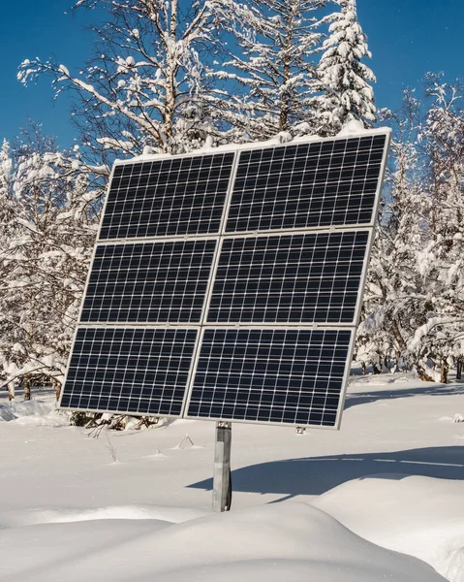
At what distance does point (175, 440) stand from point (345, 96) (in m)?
16.6

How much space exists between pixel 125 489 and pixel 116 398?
2592 millimetres

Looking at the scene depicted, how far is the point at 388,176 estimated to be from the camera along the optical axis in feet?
106

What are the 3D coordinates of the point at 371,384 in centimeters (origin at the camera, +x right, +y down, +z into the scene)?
(616, 413, 3219)

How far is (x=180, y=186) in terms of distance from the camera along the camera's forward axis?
406 inches

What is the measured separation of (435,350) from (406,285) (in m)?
3.11

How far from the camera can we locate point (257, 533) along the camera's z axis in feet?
22.6

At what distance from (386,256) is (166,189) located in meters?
22.9

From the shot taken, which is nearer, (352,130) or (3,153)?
(352,130)

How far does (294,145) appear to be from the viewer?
31.8 ft

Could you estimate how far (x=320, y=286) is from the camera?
8695 millimetres

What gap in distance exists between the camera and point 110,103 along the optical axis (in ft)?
62.1

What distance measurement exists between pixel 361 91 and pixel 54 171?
1508cm

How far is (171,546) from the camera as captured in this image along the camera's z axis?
6613 millimetres

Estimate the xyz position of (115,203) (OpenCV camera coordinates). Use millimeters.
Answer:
(-1716, -1294, 10766)

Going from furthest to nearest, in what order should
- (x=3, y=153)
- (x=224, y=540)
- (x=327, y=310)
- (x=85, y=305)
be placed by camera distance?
1. (x=3, y=153)
2. (x=85, y=305)
3. (x=327, y=310)
4. (x=224, y=540)

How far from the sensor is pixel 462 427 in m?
17.7

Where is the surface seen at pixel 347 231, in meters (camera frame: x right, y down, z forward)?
(1.40, -0.72, 8.87)

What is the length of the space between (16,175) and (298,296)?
41.9ft

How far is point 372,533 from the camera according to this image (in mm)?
8039

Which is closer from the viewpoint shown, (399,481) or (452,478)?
(399,481)

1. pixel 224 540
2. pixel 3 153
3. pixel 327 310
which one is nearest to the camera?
pixel 224 540

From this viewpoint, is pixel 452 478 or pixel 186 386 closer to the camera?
pixel 186 386
